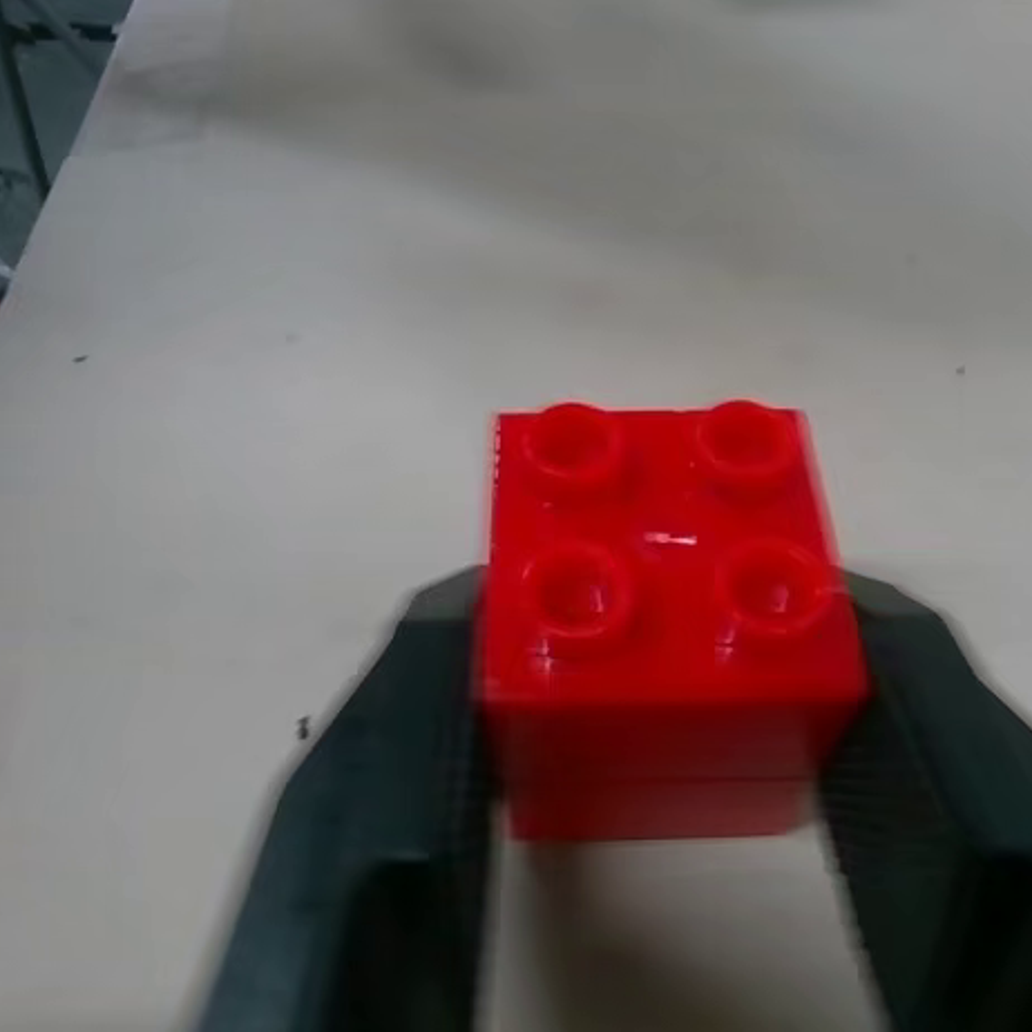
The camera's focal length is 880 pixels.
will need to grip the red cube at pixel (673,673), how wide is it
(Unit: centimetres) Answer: 3.1
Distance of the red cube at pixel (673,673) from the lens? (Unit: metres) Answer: 0.070
